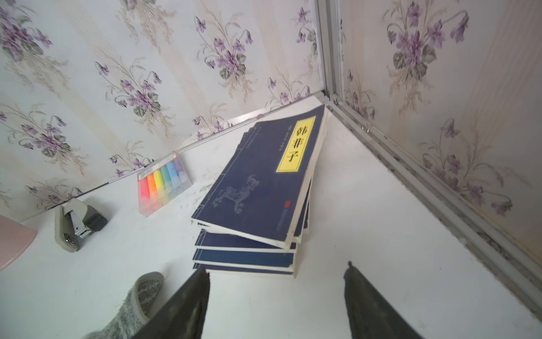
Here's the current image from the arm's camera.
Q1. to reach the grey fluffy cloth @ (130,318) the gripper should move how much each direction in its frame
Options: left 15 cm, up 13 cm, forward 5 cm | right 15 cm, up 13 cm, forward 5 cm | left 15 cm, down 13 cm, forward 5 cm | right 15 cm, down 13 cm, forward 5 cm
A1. left 15 cm, down 13 cm, forward 5 cm

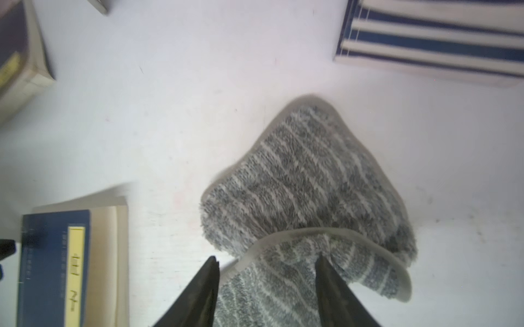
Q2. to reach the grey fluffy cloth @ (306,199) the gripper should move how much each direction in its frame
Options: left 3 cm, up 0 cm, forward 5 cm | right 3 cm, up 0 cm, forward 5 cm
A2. right 3 cm, up 0 cm, forward 5 cm

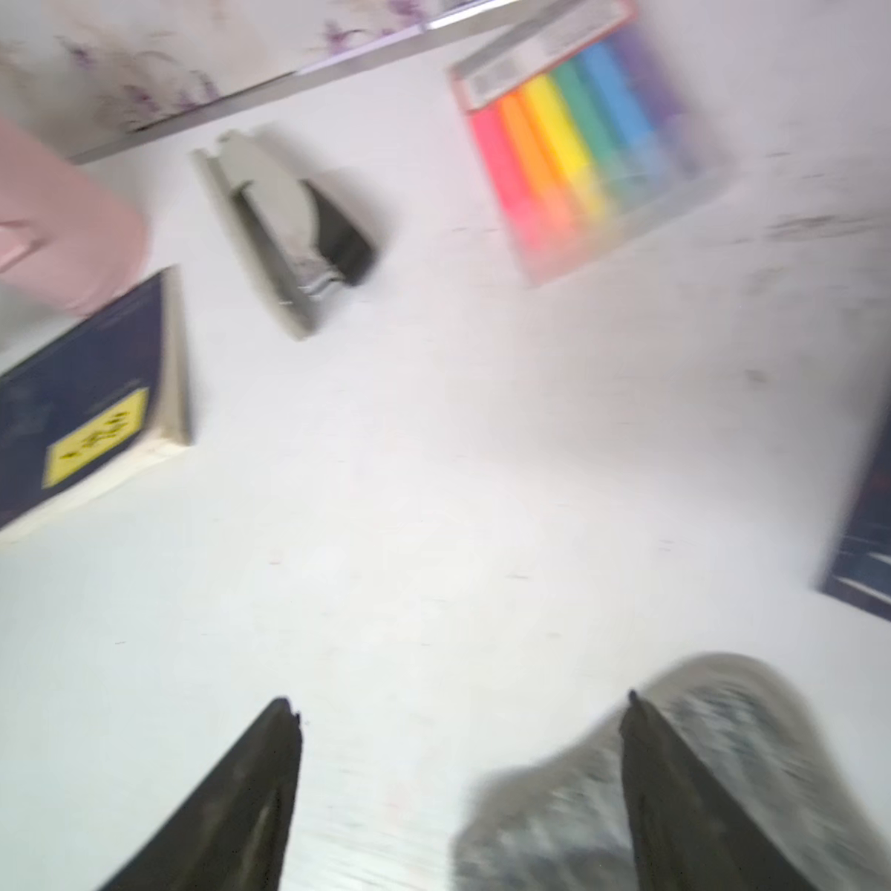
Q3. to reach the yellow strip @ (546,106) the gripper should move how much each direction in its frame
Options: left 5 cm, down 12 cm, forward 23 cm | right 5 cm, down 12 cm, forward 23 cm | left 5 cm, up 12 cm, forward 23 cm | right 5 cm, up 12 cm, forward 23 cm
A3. right 5 cm, up 12 cm, forward 23 cm

